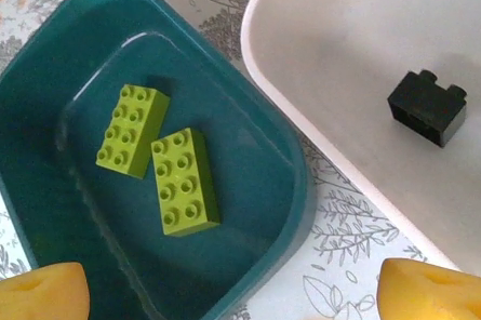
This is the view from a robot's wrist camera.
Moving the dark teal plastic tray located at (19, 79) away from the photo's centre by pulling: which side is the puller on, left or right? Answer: Left.
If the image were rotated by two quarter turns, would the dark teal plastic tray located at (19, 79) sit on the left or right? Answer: Right.
